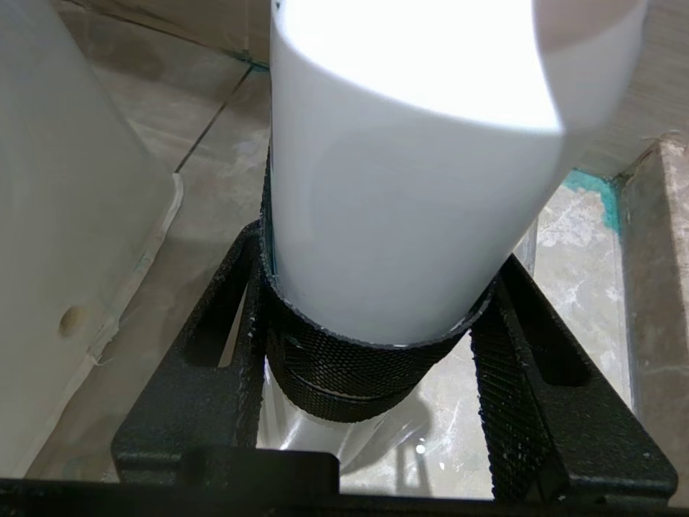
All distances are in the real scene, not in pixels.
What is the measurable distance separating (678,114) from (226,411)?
41.0cm

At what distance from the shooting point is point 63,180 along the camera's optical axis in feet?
0.689

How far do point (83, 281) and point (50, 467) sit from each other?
0.334 feet

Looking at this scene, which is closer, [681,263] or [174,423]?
[174,423]

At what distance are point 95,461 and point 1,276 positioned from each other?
12.1cm

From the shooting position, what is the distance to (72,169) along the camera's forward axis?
0.701 feet

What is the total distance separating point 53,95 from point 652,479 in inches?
9.15

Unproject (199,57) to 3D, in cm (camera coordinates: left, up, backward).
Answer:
(13.8, 19.3, -43.2)

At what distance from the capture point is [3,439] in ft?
0.694

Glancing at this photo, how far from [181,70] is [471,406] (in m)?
0.375

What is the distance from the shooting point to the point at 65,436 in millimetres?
250

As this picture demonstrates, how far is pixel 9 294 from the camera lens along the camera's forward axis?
0.192 metres

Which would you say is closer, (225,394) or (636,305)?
(225,394)

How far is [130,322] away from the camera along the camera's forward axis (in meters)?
0.291

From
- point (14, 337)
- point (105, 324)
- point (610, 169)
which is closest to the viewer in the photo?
point (14, 337)

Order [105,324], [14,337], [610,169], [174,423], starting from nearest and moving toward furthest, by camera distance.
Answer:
[174,423], [14,337], [105,324], [610,169]

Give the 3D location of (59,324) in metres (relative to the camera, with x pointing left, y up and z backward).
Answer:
(0.148, -0.034, -0.232)

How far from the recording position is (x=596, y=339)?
326mm

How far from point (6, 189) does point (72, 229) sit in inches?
1.94

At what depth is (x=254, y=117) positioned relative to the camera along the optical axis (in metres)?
0.408

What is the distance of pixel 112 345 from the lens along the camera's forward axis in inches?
11.08

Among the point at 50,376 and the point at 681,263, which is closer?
the point at 50,376

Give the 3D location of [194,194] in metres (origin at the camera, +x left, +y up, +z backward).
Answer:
(0.116, 0.050, -0.352)
